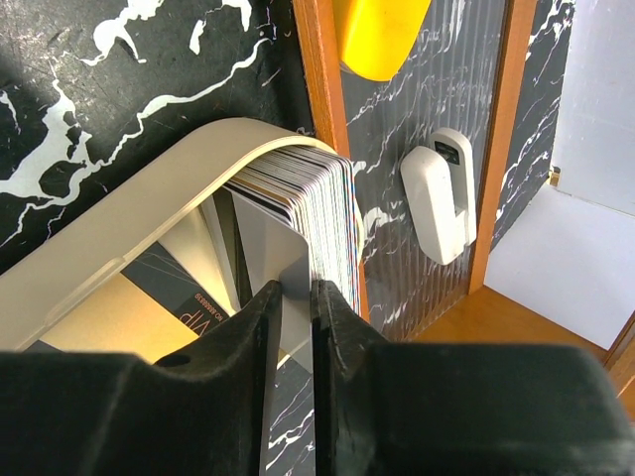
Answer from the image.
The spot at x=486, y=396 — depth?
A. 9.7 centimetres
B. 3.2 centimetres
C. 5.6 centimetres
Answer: B
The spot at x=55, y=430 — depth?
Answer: 2.9 centimetres.
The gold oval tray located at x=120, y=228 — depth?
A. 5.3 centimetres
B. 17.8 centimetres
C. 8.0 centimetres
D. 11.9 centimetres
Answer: D
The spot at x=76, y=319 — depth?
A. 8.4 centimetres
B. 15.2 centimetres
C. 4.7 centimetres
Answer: B
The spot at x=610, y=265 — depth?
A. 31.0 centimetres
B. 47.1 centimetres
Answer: B
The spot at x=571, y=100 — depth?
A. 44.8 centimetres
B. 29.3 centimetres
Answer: A
